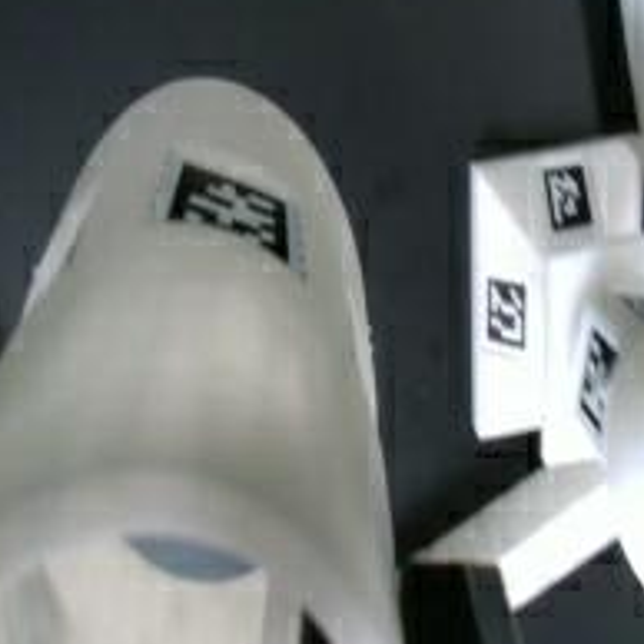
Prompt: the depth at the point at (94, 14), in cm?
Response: 25.7 centimetres.

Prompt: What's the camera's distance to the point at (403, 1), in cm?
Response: 25.5 centimetres.

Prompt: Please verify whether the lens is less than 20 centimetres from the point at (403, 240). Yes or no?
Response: No.

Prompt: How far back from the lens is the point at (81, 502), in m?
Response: 0.064 metres.

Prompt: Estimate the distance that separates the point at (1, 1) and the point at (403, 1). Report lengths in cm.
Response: 19.2 centimetres.

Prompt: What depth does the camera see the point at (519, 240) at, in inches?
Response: 10.1 inches.

